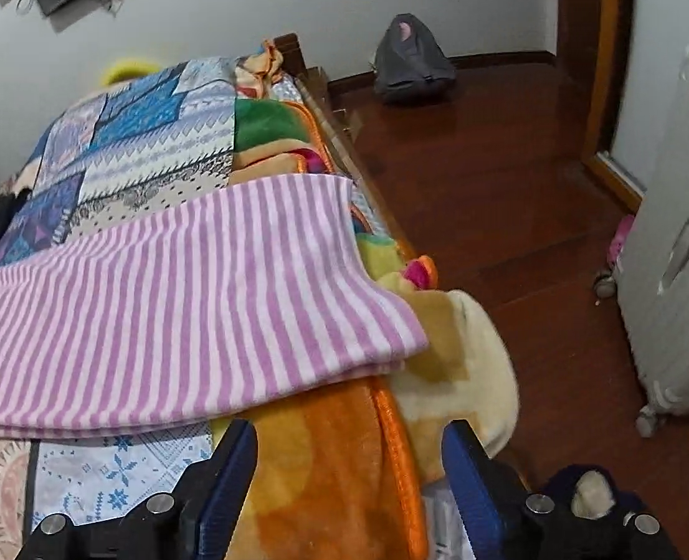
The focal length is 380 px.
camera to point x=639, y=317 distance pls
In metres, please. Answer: The camera is separated from point x=639, y=317 by 0.583 m.
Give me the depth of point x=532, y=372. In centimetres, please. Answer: Point x=532, y=372 lies at roughly 68.6 cm from the camera.
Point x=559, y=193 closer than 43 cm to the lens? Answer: Nope.
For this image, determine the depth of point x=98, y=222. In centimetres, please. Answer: The camera sees point x=98, y=222 at a depth of 39.3 cm.
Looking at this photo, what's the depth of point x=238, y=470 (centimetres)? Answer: Seen from the camera, point x=238, y=470 lies at a depth of 9.0 cm.
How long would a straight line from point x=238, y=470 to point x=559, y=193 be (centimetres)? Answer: Point x=559, y=193 lies at a distance from point x=238, y=470 of about 116.2 cm.
